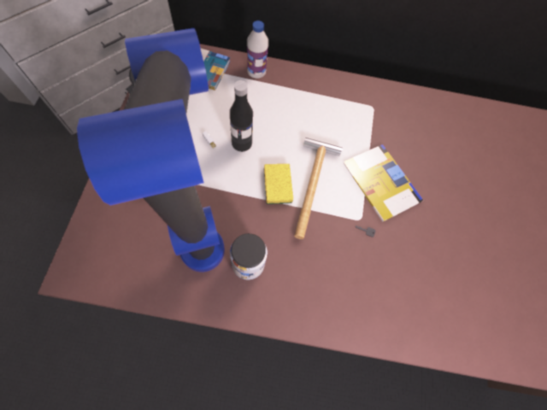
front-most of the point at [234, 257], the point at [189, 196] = the point at [189, 196]
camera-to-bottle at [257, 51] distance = 0.965 metres
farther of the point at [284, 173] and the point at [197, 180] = the point at [284, 173]
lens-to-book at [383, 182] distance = 0.936 metres
